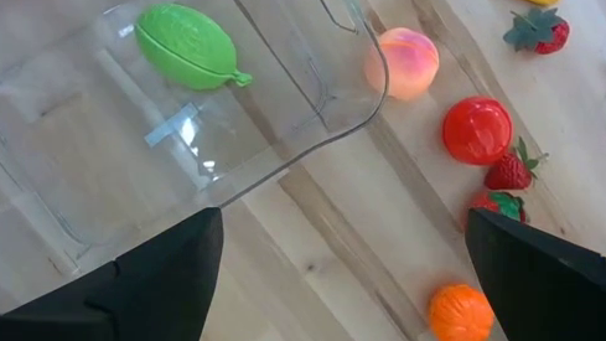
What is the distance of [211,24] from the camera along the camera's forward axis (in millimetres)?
265

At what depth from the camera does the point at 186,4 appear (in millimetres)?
303

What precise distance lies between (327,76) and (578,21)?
0.231 meters

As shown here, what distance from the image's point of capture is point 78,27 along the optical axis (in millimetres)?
296

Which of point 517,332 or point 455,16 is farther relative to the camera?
point 455,16

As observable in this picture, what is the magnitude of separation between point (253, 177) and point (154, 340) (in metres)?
0.255

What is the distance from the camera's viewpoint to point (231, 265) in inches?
12.87

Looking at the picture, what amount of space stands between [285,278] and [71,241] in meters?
0.165

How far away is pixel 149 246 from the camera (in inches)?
3.18

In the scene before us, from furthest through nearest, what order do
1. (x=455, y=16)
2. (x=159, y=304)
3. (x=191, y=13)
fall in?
1. (x=455, y=16)
2. (x=191, y=13)
3. (x=159, y=304)

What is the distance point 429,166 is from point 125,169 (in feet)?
0.794

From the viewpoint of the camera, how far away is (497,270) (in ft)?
0.308

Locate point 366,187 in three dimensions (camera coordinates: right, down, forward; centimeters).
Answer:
(5.2, 1.4, 33.4)

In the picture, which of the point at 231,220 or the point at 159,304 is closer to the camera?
the point at 159,304

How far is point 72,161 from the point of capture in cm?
30.5

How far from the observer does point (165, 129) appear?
1.017ft

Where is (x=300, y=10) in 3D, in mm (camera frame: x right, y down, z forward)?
(-2, -125, 313)

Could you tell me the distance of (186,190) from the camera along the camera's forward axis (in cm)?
31.7

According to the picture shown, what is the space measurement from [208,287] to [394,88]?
0.236m

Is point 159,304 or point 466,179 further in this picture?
point 466,179

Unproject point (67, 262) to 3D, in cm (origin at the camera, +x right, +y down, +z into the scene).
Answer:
(-17.6, 6.9, 31.1)

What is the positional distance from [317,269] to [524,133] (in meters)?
0.215

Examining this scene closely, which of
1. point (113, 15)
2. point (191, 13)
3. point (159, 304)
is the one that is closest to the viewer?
point (159, 304)
